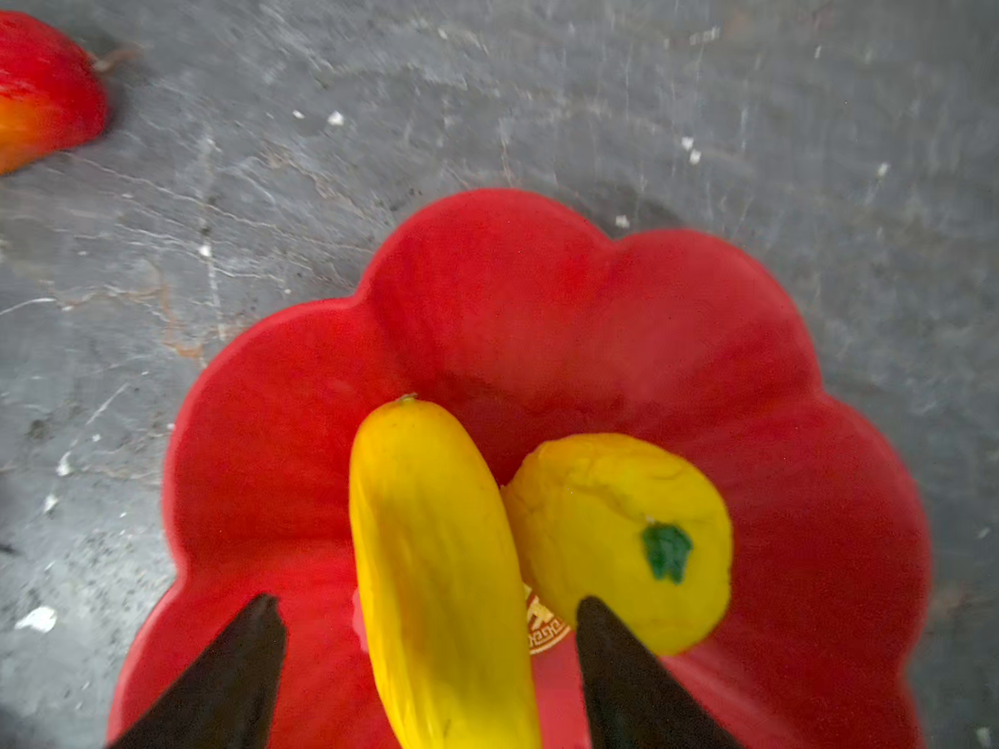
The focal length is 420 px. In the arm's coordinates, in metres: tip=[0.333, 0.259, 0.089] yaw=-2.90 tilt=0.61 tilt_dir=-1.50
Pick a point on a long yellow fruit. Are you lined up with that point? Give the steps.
Long yellow fruit: at (433, 532)
Where the gripper would land, going straight down: (422, 575)
Gap right in the picture ≈ 0.003 m
Gap up in the picture ≈ 0.011 m
Picture right, in the arm's axes = (cos(yaw), sin(yaw)) = (cos(-2.90), sin(-2.90)) = (-0.971, -0.239)
Picture up, in the arm's axes = (-sin(yaw), cos(yaw)) = (0.239, -0.971)
Move = gap right * picture right + gap up * picture up = 0.003 * (-0.971, -0.239) + 0.011 * (0.239, -0.971) = (0.000, -0.011) m
Target = tip + move = (0.333, 0.259) + (0.000, -0.011) = (0.333, 0.248) m
Distance to move = sqrt(0.000^2 + (-0.011)^2) = 0.011 m
Lined up (within 0.02 m)? 0.011 < 0.02, so yes
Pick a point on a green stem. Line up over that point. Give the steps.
Green stem: at (669, 552)
Where the gripper would land, going straight down: (422, 575)
Gap right in the picture ≈ 0.065 m
Gap up in the picture ≈ 0.007 m
Picture right, in the arm's axes = (cos(yaw), sin(yaw)) = (cos(-2.90), sin(-2.90)) = (-0.971, -0.239)
Picture up, in the arm's axes = (-sin(yaw), cos(yaw)) = (0.239, -0.971)
Move = gap right * picture right + gap up * picture up = 0.065 * (-0.971, -0.239) + 0.007 * (0.239, -0.971) = (-0.061, -0.022) m
Target = tip + move = (0.333, 0.259) + (-0.061, -0.022) = (0.272, 0.237) m
Distance to move = sqrt((-0.061)^2 + (-0.022)^2) = 0.065 m
Lined up before moving (within 0.02 m)? 0.065 >= 0.02, so no
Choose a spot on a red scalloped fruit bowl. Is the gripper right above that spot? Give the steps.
Red scalloped fruit bowl: at (502, 273)
Where the gripper would land, going straight down: (422, 575)
Gap right in the picture ≈ 0.029 m
Gap up in the picture ≈ 0.089 m
Picture right, in the arm's axes = (cos(yaw), sin(yaw)) = (cos(-2.90), sin(-2.90)) = (-0.971, -0.239)
Picture up, in the arm's axes = (-sin(yaw), cos(yaw)) = (0.239, -0.971)
Move = gap right * picture right + gap up * picture up = 0.029 * (-0.971, -0.239) + 0.089 * (0.239, -0.971) = (-0.007, -0.093) m
Target = tip + move = (0.333, 0.259) + (-0.007, -0.093) = (0.326, 0.166) m
Distance to move = sqrt((-0.007)^2 + (-0.093)^2) = 0.093 m
Lined up (within 0.02 m)? 0.093 >= 0.02, so no
